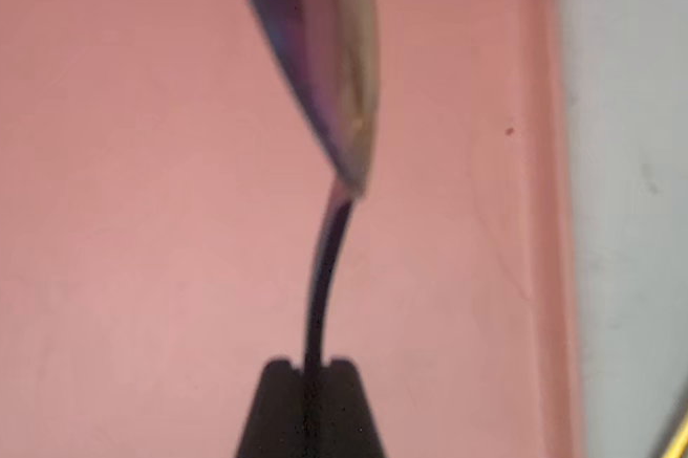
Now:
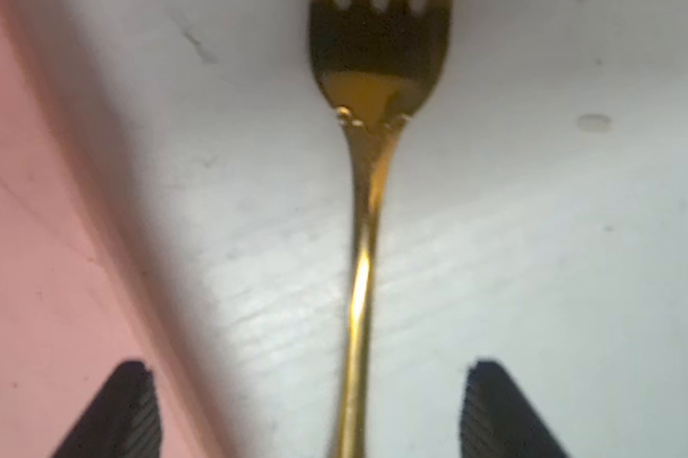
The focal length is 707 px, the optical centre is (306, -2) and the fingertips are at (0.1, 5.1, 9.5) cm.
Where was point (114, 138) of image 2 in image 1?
[567, 222]
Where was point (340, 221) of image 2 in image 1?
out of view
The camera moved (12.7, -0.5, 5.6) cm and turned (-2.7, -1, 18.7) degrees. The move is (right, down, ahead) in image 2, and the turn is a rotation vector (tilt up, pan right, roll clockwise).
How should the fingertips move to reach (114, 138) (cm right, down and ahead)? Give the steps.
Same point in image 1: (567, 222)
Lens distortion: small
With the camera's turn undone = (567, 222) rotated by (2.7, 1, -18.7) degrees = (631, 91)
Parallax in x = 631 − 114 = 517 px
Pixels from centre = 631 − 306 = 325 px
Depth = (focal length × move right − pixels from centre × move ahead) ÷ parallax = (707 × 12.7 − 325 × 5.6) ÷ 517 = (8978.9 − 1820) ÷ 517 = 7158.9 ÷ 517 = 13.8 cm
Right of the camera = (x − centre x) × depth ÷ focal length = (114 − 306) × 13.8 ÷ 707 = -3.7 cm
Down from the camera = (y − centre y) × depth ÷ focal length = (138 − (-2)) × 13.8 ÷ 707 = 2.7 cm
Offset = (right, down, depth) − fingertips = (-3.7, 2.7, 13.8) − (0.1, 5.1, 9.5) = (-3.8, -2.4, 4.3) cm
Would the fingertips close on that exact spot? no
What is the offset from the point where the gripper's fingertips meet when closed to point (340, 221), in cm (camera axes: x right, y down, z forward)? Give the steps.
Same point in image 1: out of view, so can't triangulate
Depth ≈ 14.1 cm
Right of the camera ≈ 0.7 cm
Down from the camera ≈ 4.1 cm
Offset = (right, down, depth) − fingertips = (0.7, 4.1, 14.1) − (0.1, 5.1, 9.5) = (0.6, -1.0, 4.6) cm
Would the fingertips close on that exact spot? no
